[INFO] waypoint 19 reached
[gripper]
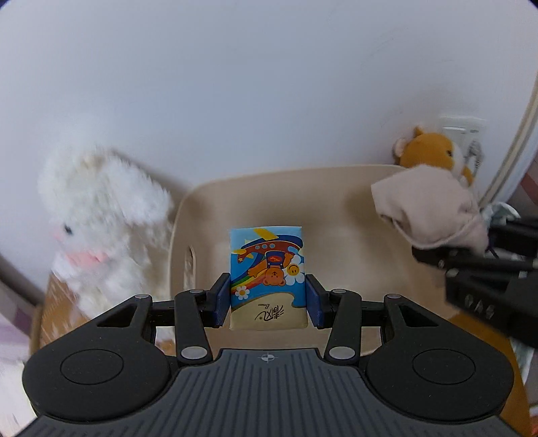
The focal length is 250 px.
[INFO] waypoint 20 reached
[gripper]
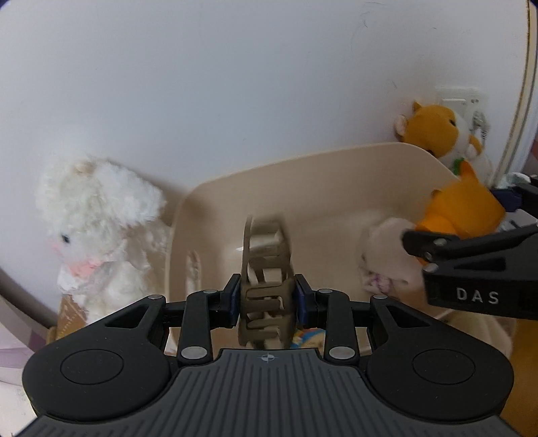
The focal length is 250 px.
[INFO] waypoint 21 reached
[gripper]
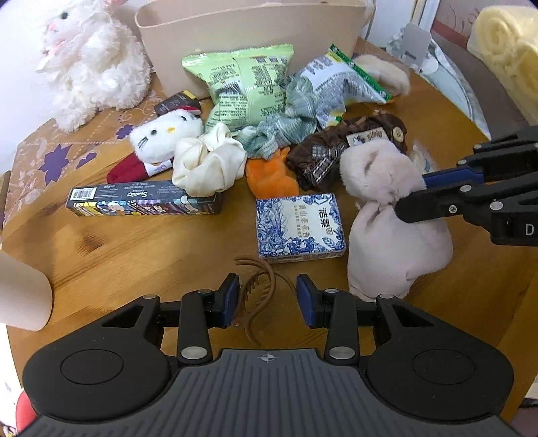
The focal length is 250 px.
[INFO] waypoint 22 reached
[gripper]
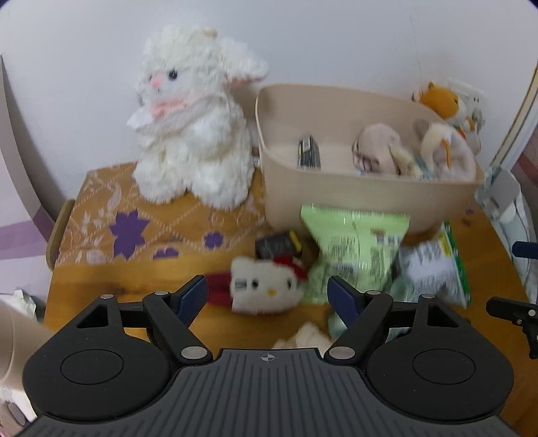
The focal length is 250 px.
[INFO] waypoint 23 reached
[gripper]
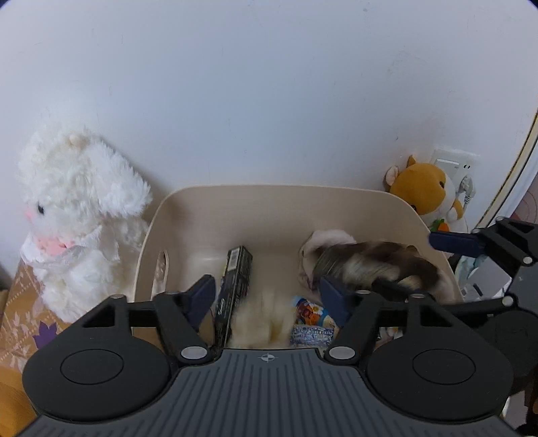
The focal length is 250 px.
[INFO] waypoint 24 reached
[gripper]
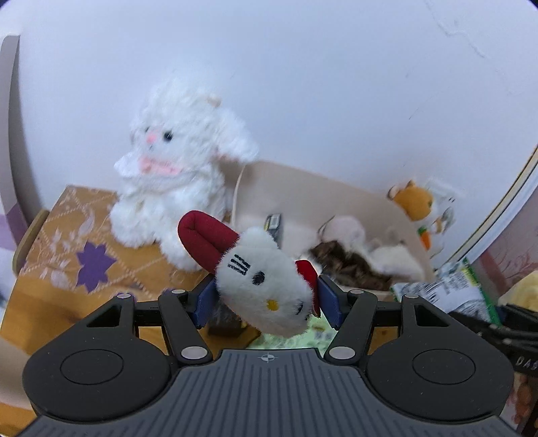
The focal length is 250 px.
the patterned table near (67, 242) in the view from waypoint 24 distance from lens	28.4 cm
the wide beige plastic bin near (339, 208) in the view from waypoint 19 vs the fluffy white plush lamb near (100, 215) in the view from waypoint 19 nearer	the fluffy white plush lamb
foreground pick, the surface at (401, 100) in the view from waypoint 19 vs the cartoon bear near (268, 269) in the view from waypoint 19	the cartoon bear near (268, 269) in the view from waypoint 19
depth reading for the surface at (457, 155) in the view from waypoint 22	24.1 cm
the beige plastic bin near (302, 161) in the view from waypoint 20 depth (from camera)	26.3 cm
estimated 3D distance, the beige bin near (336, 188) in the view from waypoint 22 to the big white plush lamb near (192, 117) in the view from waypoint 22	15.8 cm
